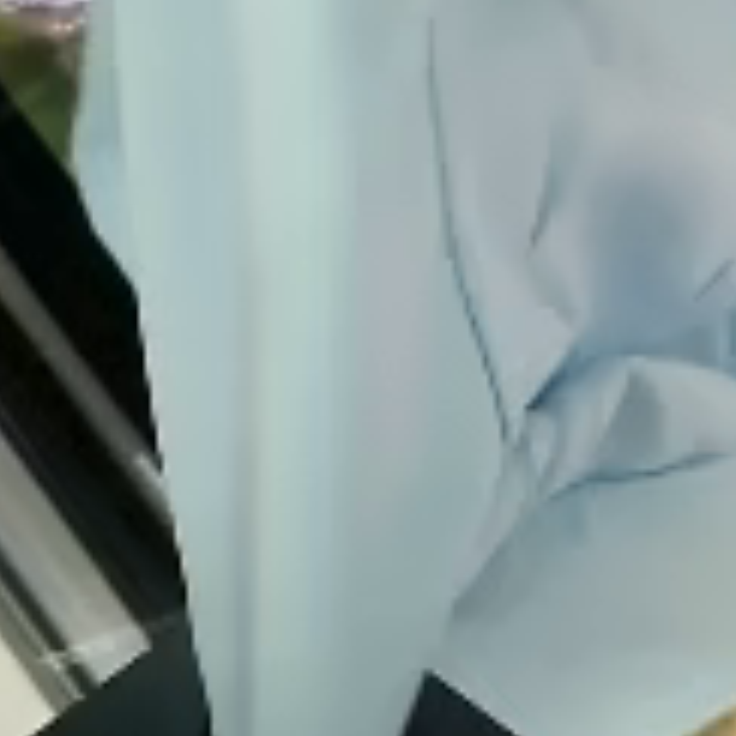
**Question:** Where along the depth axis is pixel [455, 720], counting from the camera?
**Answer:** Around 0.129 metres.

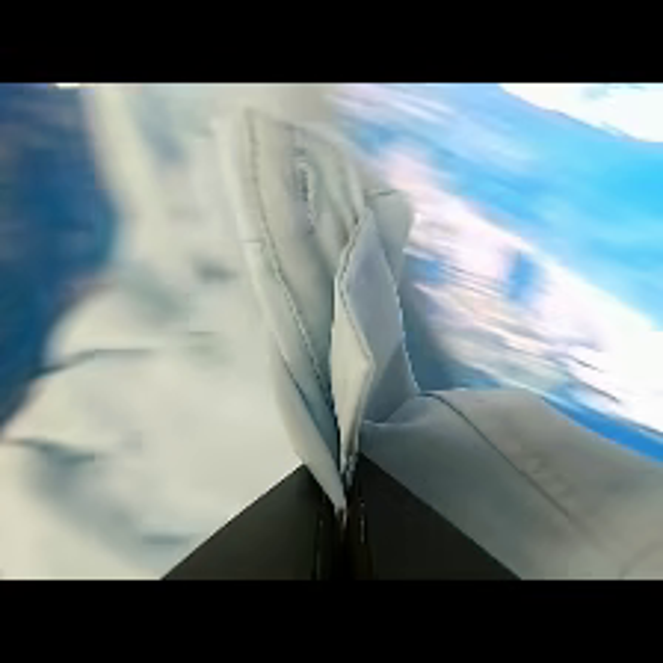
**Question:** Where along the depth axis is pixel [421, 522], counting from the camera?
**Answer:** Around 0.122 metres.

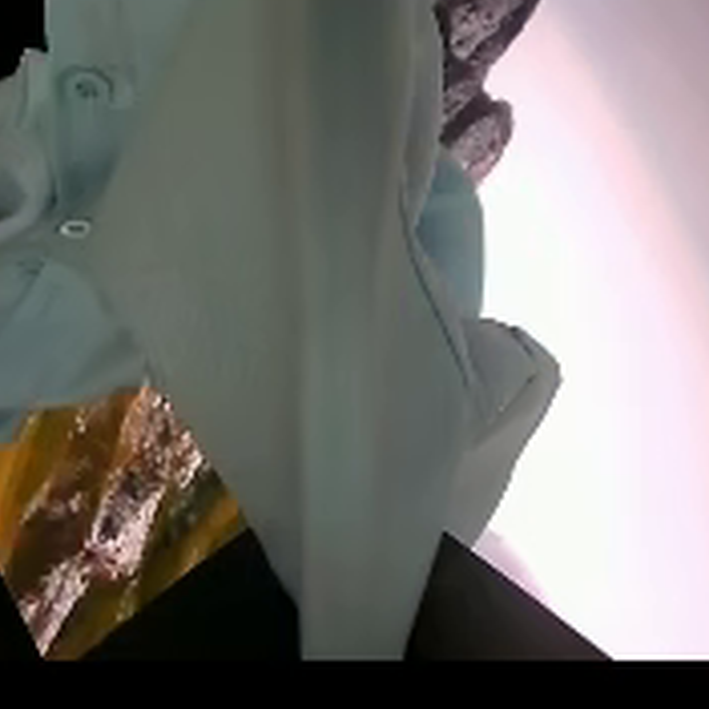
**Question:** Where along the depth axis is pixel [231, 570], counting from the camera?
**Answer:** Around 0.123 metres.

